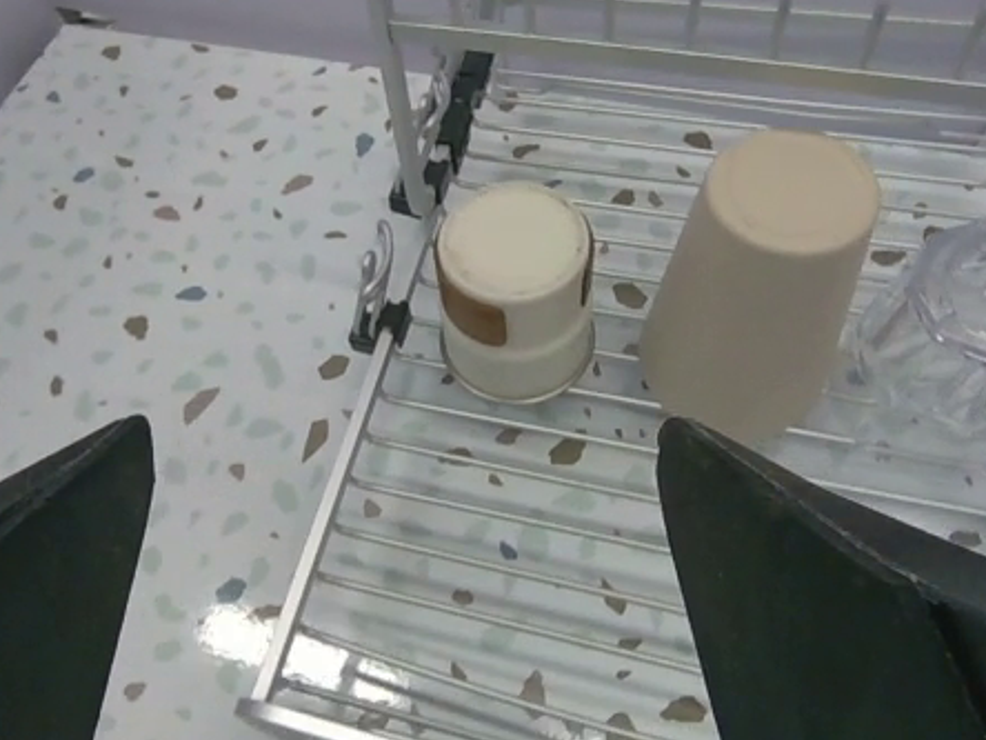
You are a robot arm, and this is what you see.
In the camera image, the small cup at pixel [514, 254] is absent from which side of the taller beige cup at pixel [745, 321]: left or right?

right

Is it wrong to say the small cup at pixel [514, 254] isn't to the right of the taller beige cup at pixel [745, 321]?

no

